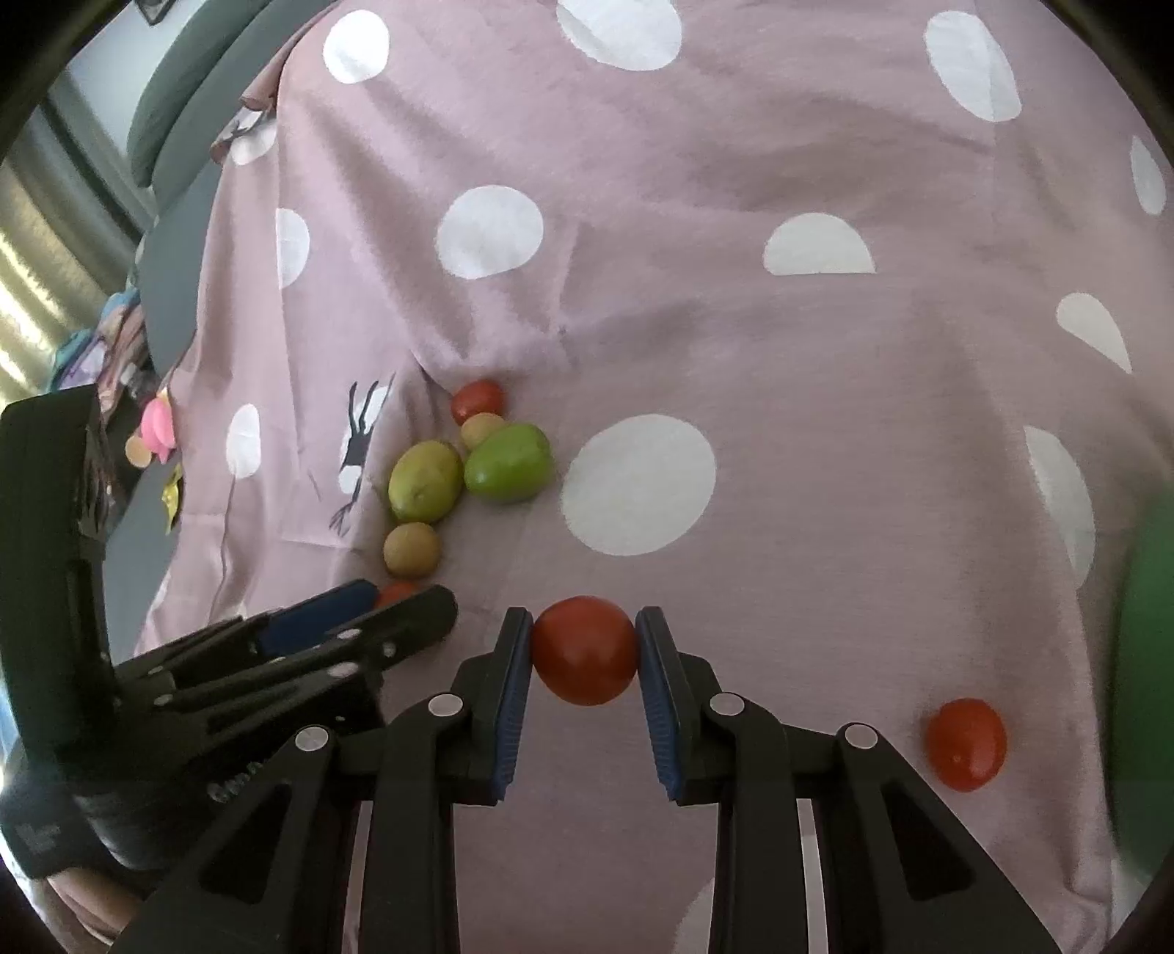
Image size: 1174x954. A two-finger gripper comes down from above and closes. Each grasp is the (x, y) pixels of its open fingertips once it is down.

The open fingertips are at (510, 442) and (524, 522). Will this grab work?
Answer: Yes

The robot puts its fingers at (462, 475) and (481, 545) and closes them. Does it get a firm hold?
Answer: No

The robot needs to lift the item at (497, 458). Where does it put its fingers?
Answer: [[497, 536], [544, 424]]

